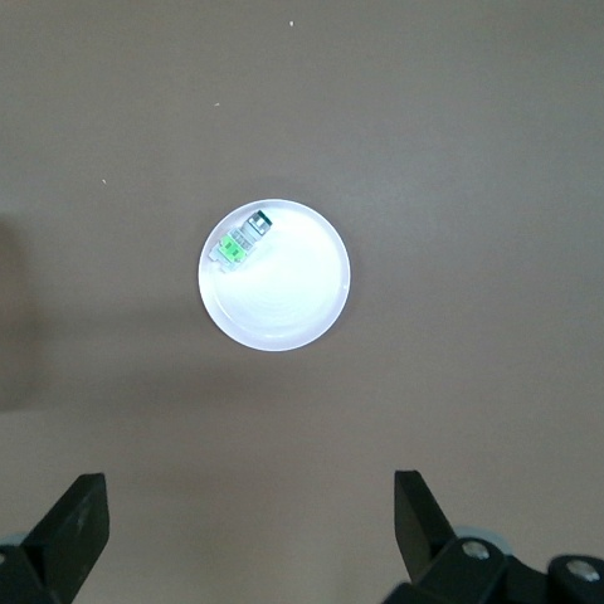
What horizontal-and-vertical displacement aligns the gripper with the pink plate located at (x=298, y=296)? Approximately 34 millimeters to the right and 18 millimeters up.
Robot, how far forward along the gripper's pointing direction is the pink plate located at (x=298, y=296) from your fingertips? Roughly 447 millimeters.
